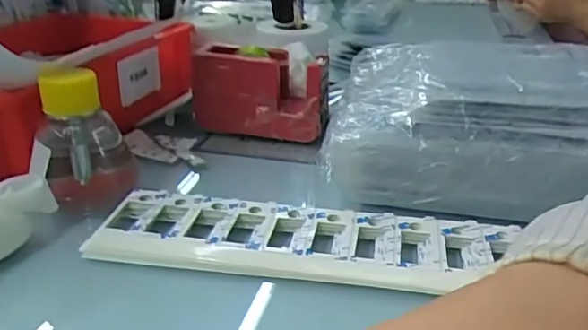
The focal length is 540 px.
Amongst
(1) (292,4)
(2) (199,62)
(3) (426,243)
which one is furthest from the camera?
(1) (292,4)

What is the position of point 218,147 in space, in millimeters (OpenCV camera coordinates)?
(-73, -17, 518)

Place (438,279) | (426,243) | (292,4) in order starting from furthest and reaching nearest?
(292,4), (426,243), (438,279)

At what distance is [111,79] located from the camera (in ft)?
1.682

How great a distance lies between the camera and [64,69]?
391mm

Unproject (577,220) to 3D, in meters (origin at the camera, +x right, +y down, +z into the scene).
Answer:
(0.085, 0.017, 0.161)

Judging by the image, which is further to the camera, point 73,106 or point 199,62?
point 199,62

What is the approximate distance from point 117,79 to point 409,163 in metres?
0.299

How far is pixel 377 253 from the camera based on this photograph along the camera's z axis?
0.361 meters

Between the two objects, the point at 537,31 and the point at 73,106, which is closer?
the point at 73,106

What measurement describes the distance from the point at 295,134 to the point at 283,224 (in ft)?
0.512

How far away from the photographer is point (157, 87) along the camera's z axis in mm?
585

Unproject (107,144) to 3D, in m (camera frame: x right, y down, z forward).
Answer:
(-0.149, -0.016, 0.428)

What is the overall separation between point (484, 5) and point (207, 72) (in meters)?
0.942

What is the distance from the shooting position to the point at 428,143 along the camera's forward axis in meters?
0.379

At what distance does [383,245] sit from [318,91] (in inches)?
7.43

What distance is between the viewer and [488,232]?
363mm

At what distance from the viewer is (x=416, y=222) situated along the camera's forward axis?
1.220 feet

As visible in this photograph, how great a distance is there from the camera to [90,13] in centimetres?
67.9

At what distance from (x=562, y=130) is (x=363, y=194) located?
0.470ft

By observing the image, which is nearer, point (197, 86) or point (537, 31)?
point (197, 86)

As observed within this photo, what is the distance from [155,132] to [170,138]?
0.072 feet

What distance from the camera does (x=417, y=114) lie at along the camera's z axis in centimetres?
38.0
